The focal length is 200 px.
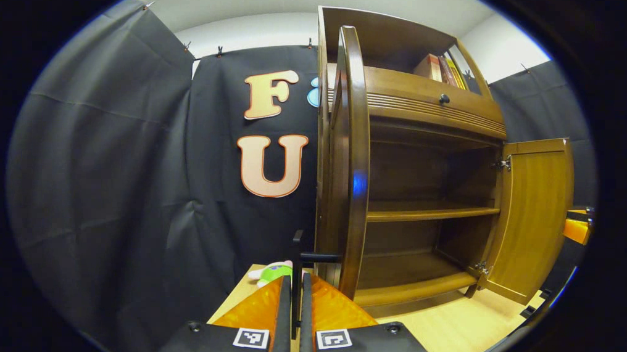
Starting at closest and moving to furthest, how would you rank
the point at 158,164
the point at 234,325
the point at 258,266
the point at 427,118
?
the point at 234,325 < the point at 427,118 < the point at 158,164 < the point at 258,266

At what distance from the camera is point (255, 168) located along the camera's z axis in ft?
2.83

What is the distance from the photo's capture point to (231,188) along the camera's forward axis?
87.5 cm

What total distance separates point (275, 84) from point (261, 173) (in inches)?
20.92

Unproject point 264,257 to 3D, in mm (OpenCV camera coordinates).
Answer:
(-243, 466, 895)

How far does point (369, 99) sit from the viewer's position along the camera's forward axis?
378 millimetres

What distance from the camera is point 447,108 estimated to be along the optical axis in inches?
15.04

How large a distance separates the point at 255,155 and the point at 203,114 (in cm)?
39.0

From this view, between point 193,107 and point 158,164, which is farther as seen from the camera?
point 193,107

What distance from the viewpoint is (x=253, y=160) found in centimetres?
86.4

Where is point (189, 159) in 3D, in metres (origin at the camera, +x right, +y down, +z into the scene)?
(-0.572, -0.097, 0.788)

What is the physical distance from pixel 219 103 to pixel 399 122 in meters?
0.90

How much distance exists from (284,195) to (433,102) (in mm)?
717

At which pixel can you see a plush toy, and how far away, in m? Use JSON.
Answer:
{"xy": [273, 271], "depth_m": 0.581}

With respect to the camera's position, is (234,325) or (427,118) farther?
(427,118)

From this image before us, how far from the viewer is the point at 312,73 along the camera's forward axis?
917 millimetres

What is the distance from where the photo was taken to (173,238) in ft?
2.04

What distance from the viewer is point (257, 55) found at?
95.3 cm
